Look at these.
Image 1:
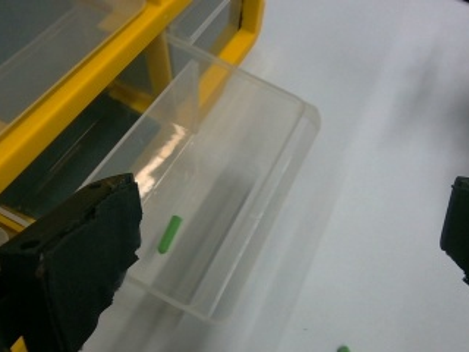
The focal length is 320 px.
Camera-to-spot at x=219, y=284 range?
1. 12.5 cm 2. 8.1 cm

1

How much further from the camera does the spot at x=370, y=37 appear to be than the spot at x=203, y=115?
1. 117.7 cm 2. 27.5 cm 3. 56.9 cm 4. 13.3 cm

4

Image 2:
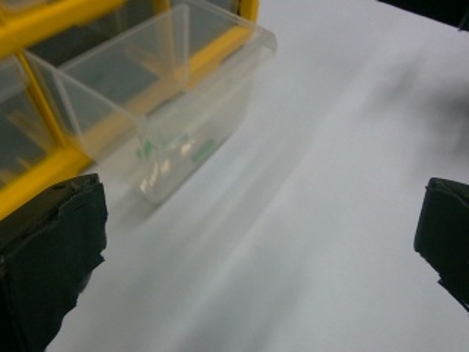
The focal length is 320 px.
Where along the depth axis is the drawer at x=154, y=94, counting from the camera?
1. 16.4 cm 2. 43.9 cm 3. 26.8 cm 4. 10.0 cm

3

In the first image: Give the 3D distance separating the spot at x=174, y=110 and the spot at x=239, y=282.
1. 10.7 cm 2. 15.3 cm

1

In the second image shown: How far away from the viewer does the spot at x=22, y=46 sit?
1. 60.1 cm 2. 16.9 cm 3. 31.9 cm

2

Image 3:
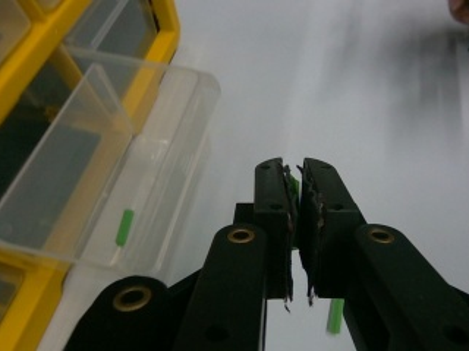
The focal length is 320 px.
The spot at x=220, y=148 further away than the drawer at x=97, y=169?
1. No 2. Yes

2

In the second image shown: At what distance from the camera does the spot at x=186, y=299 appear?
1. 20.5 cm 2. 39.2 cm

1

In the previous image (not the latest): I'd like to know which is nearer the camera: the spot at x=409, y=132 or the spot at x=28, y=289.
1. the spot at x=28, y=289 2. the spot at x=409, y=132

1

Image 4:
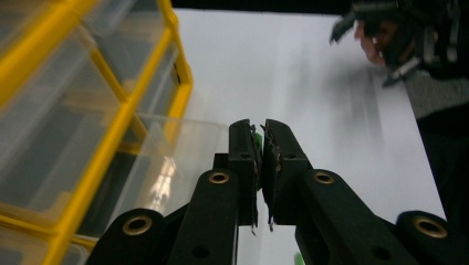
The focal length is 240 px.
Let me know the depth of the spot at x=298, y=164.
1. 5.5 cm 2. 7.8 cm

2

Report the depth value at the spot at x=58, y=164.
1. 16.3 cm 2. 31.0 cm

1

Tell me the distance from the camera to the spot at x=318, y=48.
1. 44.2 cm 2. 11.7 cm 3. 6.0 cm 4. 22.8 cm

1

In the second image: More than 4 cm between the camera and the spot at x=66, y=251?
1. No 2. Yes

2

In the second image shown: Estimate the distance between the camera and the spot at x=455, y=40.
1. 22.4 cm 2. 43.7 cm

2

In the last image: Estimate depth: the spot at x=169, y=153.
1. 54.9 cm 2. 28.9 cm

2

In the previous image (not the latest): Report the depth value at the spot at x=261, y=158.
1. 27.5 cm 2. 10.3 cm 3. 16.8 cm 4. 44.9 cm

1

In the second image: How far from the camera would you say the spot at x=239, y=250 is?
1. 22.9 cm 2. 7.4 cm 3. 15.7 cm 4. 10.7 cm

1

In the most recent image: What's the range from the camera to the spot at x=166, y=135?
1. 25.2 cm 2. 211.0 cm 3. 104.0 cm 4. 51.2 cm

1

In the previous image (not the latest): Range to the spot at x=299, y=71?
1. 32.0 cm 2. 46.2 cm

1

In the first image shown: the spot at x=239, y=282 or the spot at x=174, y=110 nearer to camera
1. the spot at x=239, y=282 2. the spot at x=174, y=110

1

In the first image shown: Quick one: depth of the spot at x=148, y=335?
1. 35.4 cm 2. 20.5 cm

2

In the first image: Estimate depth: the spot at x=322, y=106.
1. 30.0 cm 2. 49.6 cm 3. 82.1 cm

1

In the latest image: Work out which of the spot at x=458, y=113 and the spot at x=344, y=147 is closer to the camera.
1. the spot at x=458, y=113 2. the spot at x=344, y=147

2

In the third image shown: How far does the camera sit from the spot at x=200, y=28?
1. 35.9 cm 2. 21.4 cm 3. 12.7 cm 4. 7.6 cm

1

